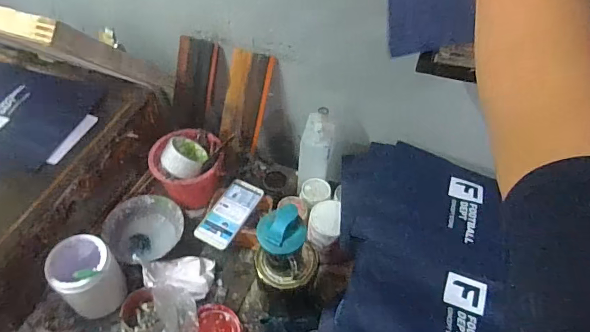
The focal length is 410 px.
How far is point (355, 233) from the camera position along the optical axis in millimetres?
774

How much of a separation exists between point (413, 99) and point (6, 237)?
0.798 meters

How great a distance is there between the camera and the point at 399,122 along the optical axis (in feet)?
2.912

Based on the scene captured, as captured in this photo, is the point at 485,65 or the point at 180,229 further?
the point at 180,229

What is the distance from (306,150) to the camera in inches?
32.52

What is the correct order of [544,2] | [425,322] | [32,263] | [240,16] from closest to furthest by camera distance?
[544,2] → [425,322] → [32,263] → [240,16]

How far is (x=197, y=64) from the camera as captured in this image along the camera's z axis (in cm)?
93.8

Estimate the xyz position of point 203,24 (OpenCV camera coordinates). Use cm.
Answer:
(-20.3, -31.5, 90.9)

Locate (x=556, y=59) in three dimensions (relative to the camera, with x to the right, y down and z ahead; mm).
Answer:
(166, -67, 266)

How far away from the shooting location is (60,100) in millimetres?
966

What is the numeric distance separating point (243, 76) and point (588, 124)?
2.368 ft

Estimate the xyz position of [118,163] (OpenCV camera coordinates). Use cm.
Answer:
(-39.3, -0.7, 90.2)

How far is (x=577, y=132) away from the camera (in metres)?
0.273

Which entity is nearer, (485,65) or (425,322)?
(485,65)

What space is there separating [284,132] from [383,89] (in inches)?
11.02

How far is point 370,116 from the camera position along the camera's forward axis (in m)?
0.912

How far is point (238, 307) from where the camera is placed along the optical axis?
784mm

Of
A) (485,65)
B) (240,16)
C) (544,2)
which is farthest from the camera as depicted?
(240,16)

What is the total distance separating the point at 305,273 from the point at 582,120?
48.7 centimetres

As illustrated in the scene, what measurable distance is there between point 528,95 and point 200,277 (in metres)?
0.674

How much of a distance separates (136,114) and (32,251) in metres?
0.349

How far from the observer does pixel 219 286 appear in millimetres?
809

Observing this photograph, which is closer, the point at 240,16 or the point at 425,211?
the point at 425,211
